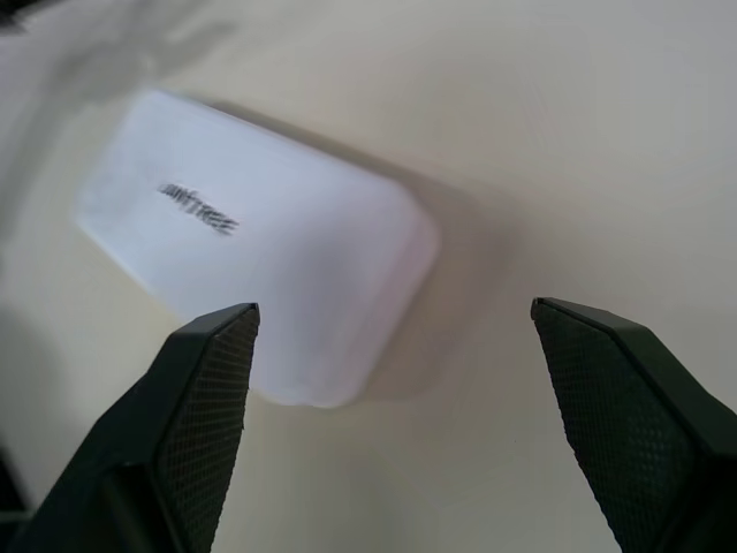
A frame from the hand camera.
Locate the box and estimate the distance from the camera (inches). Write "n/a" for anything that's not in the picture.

(255, 242), 6.2 inches

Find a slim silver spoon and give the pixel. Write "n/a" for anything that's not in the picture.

n/a

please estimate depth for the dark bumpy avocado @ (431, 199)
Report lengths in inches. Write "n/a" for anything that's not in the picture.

n/a

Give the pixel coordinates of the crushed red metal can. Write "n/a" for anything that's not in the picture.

n/a

